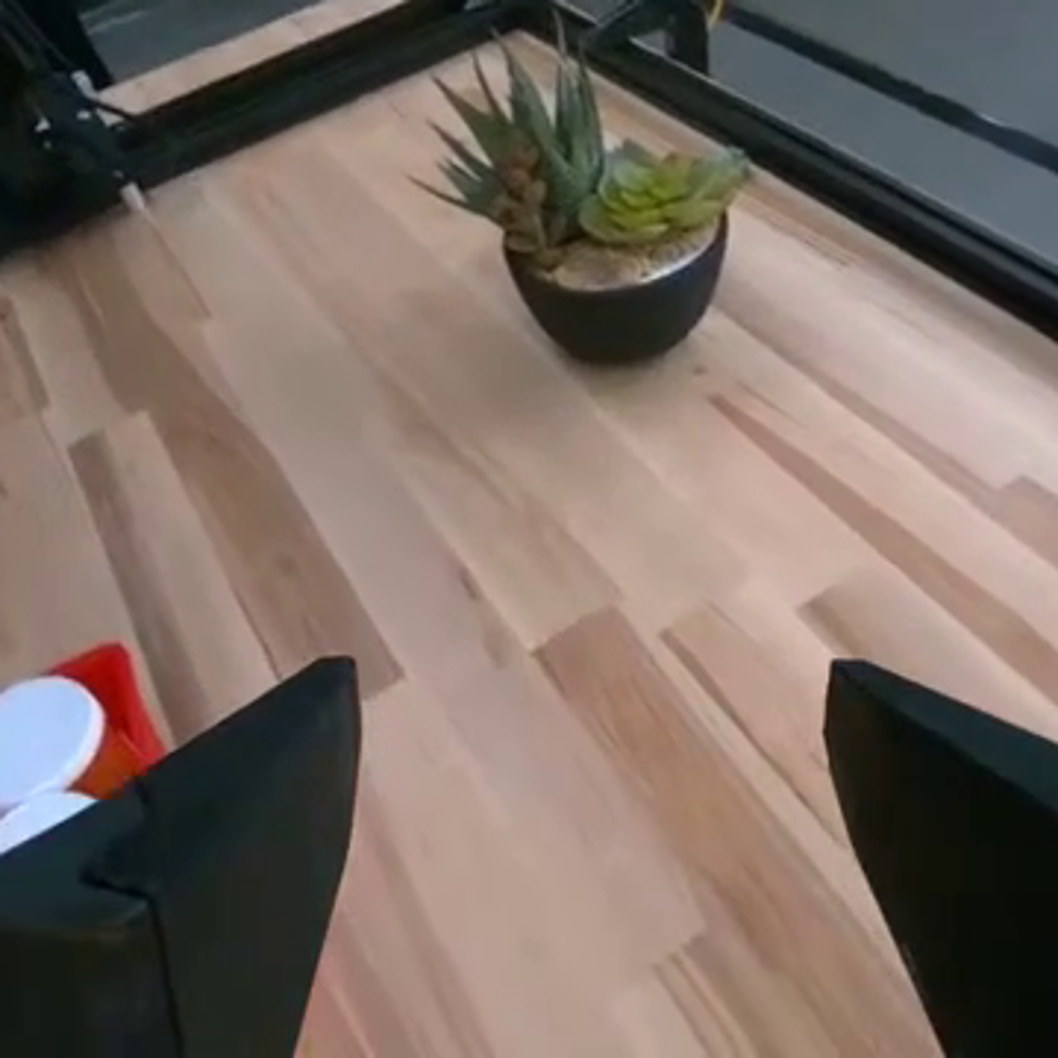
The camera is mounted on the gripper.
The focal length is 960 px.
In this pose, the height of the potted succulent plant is 104 mm.
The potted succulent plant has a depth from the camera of 413 mm.
